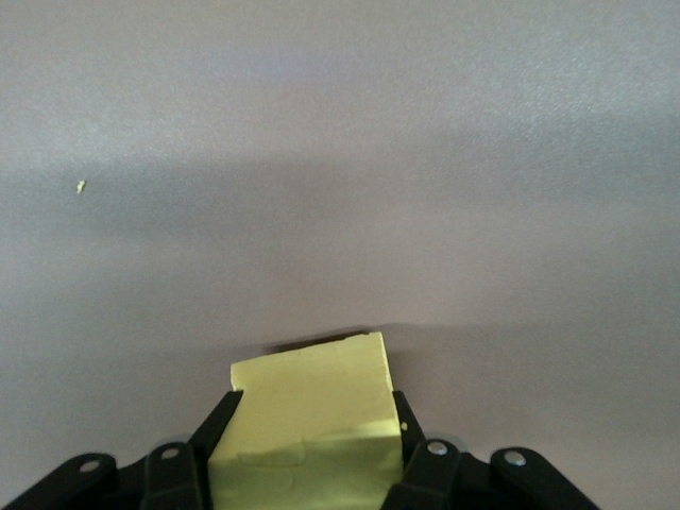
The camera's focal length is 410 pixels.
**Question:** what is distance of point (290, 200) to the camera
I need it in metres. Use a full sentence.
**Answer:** The range from the camera to point (290, 200) is 0.171 m.

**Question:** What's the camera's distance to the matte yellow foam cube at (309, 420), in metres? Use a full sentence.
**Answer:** Measured from the camera, the matte yellow foam cube at (309, 420) is 0.128 m away.

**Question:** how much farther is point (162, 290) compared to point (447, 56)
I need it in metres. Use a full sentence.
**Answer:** The depth of point (162, 290) exceeds that of point (447, 56) by 0.030 m.

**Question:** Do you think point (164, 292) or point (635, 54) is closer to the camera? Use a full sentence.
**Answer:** Comparing point (164, 292) and point (635, 54), the smaller distance from the camera belongs to point (635, 54).

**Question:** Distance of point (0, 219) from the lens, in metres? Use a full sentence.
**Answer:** Point (0, 219) is at a depth of 0.180 m.

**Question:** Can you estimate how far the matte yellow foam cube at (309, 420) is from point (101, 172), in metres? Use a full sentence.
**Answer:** The straight-line distance between point (101, 172) and the matte yellow foam cube at (309, 420) is 0.134 m.

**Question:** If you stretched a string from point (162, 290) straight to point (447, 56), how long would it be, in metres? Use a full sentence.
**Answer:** The actual distance between point (162, 290) and point (447, 56) is close to 0.154 m.

